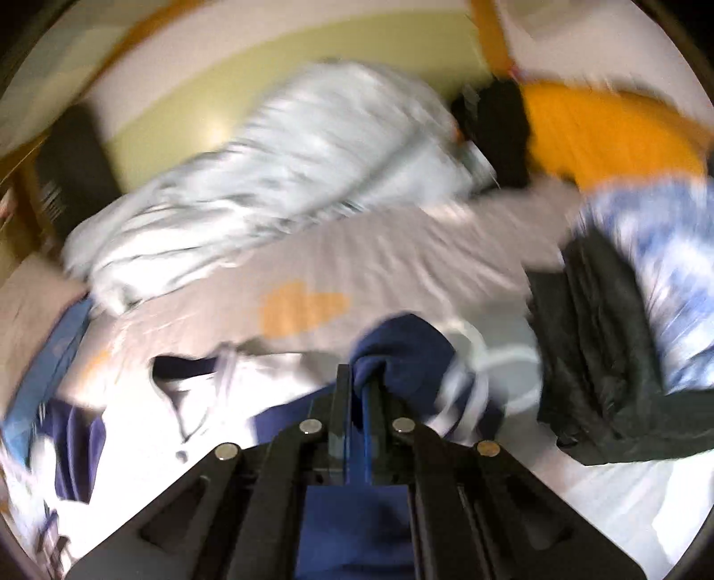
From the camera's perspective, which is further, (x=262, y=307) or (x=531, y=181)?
(x=531, y=181)

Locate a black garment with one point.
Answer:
[598,344]

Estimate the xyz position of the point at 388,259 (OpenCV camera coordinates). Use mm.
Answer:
(49, -59, 388)

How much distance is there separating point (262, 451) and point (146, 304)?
0.712 meters

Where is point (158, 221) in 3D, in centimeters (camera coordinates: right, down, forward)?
(-47.5, -19.2, 52.0)

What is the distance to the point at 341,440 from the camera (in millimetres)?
71

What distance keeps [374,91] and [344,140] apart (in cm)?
12.0

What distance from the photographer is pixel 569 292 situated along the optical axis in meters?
0.152

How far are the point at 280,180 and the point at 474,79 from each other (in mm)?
807

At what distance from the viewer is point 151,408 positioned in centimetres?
28.4

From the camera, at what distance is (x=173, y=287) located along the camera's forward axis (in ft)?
1.793

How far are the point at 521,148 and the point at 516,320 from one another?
526 mm

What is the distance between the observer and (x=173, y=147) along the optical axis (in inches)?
26.70

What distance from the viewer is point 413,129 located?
445 millimetres

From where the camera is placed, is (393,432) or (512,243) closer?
(393,432)

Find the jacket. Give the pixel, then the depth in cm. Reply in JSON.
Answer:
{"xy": [268, 393], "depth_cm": 26.5}

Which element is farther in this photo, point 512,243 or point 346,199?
point 346,199

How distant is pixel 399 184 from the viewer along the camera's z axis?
1.591 ft

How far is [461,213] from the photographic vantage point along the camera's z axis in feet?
1.386

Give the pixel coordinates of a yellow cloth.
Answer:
(607, 130)
